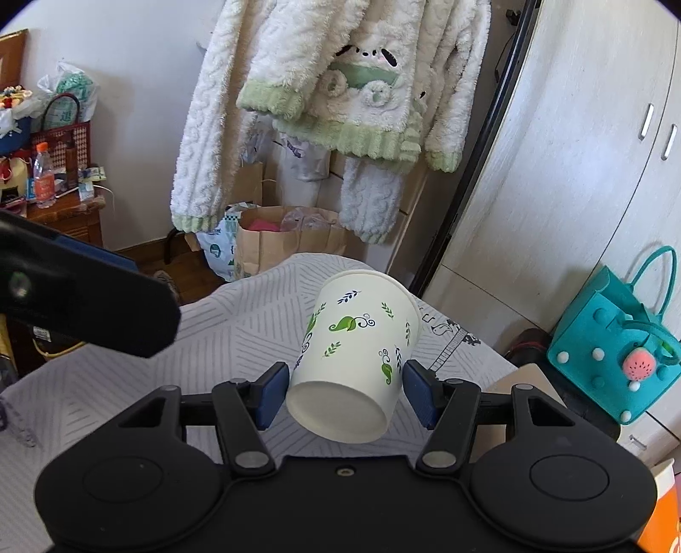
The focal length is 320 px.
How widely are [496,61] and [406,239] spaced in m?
0.69

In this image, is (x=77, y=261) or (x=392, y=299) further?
(x=392, y=299)

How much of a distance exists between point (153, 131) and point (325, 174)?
689 mm

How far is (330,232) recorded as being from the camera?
891 millimetres

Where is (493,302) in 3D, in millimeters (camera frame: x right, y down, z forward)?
(385, 15, 763)

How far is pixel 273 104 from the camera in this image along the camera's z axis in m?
0.37

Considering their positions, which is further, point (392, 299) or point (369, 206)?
point (369, 206)

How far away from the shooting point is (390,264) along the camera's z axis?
1051mm

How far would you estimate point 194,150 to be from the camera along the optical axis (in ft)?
1.96

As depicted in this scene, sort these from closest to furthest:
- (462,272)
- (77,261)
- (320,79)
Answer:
(77,261), (320,79), (462,272)

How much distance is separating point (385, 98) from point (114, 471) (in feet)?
1.75

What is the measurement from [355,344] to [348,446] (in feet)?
0.23

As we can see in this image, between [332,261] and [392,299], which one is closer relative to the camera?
[392,299]

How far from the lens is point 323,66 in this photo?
14.83 inches

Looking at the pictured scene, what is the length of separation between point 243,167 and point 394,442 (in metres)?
1.19

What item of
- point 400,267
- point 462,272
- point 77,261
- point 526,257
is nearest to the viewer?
point 77,261

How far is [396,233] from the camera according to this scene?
0.98 metres

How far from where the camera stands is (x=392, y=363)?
13.4 cm

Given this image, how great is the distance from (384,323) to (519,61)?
0.75 metres

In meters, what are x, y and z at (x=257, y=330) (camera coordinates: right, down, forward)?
(-0.061, 0.024, 0.215)

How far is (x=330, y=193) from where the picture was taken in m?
1.10

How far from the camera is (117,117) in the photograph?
739mm

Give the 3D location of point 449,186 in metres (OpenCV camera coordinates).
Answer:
(0.341, -0.360, 0.955)
